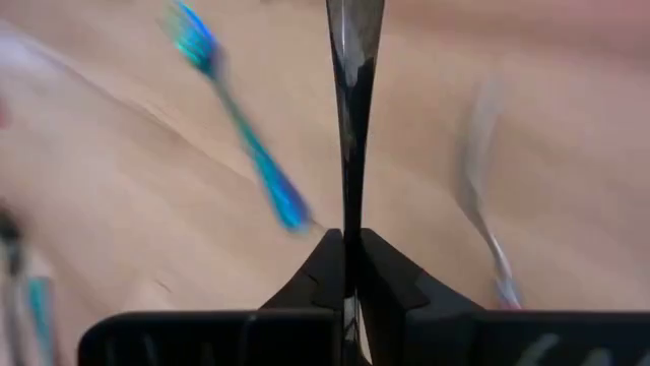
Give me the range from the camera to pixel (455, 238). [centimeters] 15.2 centimeters
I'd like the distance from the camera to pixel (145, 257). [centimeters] 22.2 centimeters
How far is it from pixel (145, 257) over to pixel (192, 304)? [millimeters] 51 millimeters
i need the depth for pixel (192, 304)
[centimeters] 20.1 centimeters
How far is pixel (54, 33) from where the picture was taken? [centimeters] 31.6 centimeters
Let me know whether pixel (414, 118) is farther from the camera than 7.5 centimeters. yes
